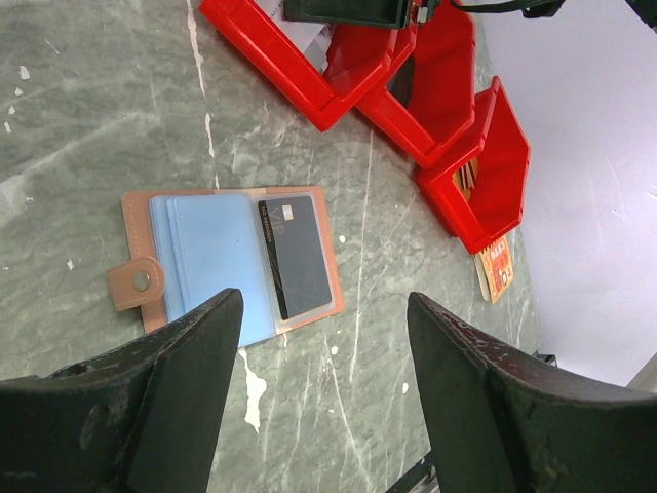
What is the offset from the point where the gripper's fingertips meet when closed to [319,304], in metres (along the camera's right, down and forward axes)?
(-0.007, 0.024, 0.160)

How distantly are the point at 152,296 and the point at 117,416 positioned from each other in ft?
0.441

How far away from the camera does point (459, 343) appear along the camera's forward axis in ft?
0.307

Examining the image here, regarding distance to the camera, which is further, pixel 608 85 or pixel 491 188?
pixel 608 85

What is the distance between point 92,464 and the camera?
0.061 m

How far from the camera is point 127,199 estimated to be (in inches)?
8.72

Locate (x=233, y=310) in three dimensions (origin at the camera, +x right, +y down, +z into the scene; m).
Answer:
(-0.032, 0.021, 0.137)

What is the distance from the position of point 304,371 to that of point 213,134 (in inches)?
7.17

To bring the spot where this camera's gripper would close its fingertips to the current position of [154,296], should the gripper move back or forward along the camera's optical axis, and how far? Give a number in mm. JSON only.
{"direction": "forward", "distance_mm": 39}

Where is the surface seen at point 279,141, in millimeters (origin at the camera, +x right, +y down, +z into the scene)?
(-37, -85, 315)

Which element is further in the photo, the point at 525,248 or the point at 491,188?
the point at 525,248

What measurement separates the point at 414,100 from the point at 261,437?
1.281ft

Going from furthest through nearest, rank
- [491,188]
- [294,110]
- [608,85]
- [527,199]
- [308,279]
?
[527,199], [608,85], [491,188], [294,110], [308,279]

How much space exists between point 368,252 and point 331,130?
0.379 feet

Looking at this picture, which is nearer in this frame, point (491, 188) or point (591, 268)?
point (491, 188)

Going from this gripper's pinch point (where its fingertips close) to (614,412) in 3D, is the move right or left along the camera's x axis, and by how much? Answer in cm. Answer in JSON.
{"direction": "right", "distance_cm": 3.0}

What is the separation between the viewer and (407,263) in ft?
1.382

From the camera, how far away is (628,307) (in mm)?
646

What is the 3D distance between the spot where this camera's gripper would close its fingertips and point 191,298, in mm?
115

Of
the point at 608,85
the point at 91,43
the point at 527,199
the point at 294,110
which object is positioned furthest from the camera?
the point at 527,199

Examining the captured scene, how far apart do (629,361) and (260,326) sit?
0.683 metres

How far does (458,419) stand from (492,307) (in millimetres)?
515

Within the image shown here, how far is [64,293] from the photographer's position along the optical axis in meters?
0.197

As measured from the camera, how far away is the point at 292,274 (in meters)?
0.292

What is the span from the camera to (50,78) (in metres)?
0.206

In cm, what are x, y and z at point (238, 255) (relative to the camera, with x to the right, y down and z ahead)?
(-5.6, 0.4, 25.6)

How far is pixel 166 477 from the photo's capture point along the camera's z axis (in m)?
0.083
